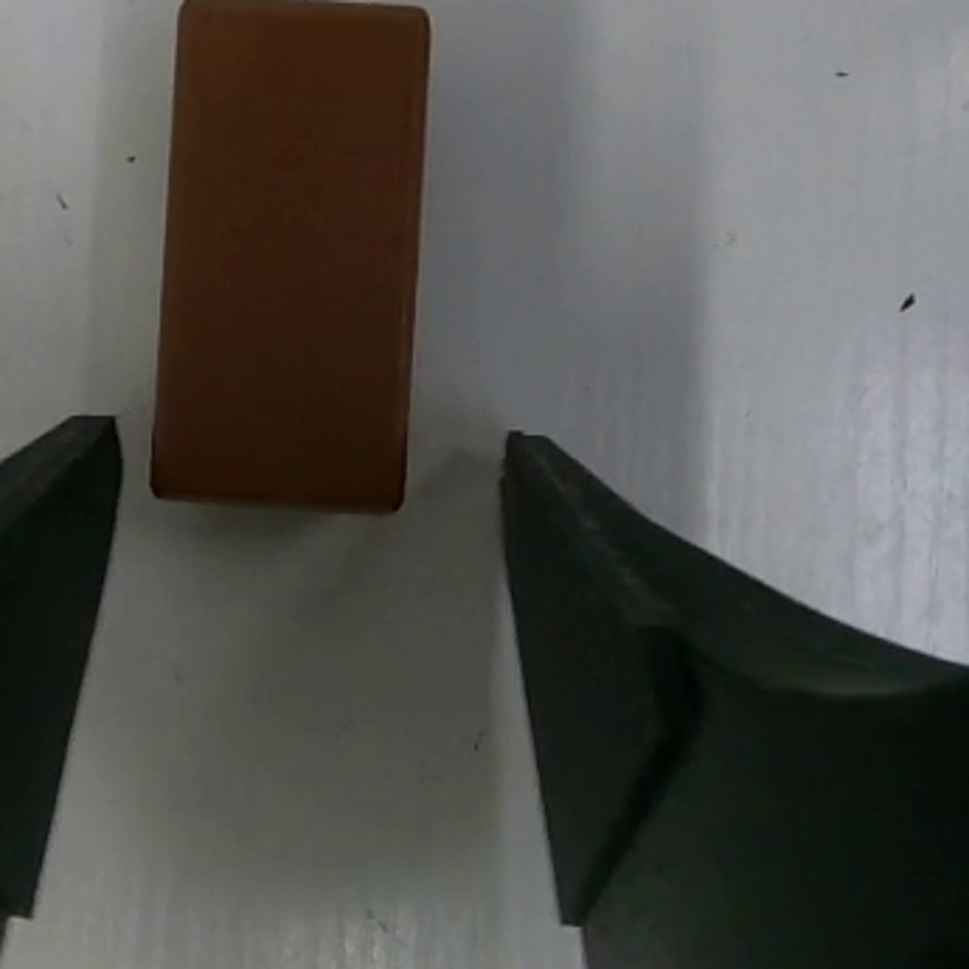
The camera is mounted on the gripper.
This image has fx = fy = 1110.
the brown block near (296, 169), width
approximately 0.029 meters

